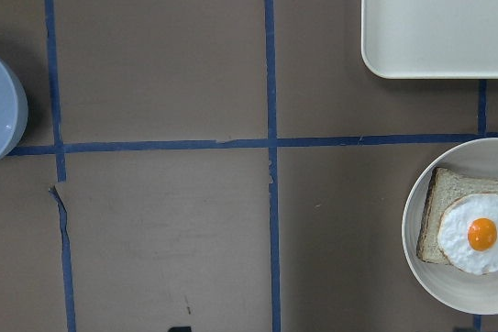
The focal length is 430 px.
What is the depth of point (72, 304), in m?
0.50
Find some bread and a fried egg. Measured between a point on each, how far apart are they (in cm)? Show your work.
Bread: at (447, 187), depth ≈ 47.0 cm
Fried egg: at (480, 225), depth ≈ 46.5 cm
Gap in the image plane ≈ 5.3 cm
Depth gap = 47.0 - 46.5 = 0.5 cm
Total distance = √(gap in the image plane² + depth gap²) = √(5.3² + 0.5²) = 5.3 cm
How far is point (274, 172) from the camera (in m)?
0.49
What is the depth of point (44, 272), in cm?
49.1
